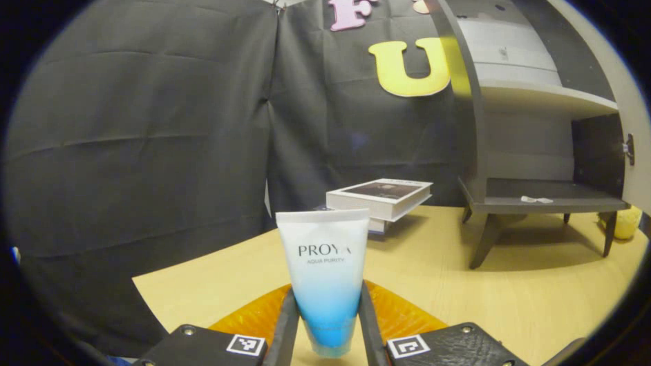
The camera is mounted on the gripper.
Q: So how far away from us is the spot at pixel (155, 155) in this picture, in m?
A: Maybe 0.608 metres.
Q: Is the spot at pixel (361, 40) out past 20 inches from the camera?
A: Yes.
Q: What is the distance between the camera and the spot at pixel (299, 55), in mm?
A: Approximately 947 millimetres.
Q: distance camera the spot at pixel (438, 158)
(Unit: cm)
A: It's 74.1 centimetres away.
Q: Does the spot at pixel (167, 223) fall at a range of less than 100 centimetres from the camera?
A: Yes.
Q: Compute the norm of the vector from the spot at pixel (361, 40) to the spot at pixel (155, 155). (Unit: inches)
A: Around 40.4 inches.
